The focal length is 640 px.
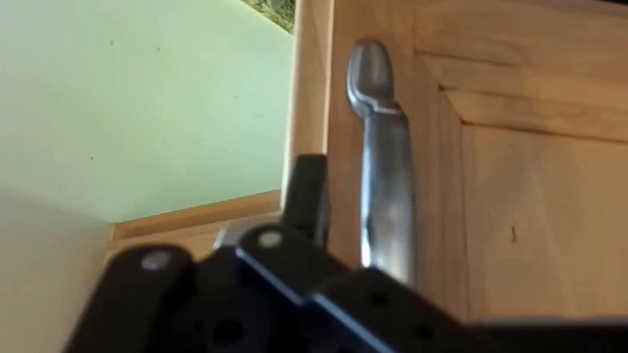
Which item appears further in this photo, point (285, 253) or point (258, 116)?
point (258, 116)

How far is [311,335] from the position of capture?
3.88 inches

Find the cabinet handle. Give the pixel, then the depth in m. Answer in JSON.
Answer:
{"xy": [387, 187], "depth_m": 0.169}

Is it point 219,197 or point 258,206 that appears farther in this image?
point 219,197

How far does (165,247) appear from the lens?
0.118 m

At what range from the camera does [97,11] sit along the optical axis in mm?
802

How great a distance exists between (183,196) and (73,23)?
0.806ft

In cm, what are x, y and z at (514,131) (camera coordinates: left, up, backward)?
(-7.1, 1.6, -21.7)

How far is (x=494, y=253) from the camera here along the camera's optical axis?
0.654 ft

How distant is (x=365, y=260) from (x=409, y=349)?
0.285 ft

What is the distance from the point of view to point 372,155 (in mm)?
173

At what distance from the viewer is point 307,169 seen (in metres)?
0.149

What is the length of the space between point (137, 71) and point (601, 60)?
692 mm

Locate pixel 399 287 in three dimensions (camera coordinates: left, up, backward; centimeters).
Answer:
(-1.3, -1.7, -9.5)

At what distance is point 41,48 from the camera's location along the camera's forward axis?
736 millimetres

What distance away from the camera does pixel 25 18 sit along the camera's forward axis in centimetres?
73.0

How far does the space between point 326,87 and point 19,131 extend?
1.915 ft

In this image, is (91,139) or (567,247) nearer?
(567,247)
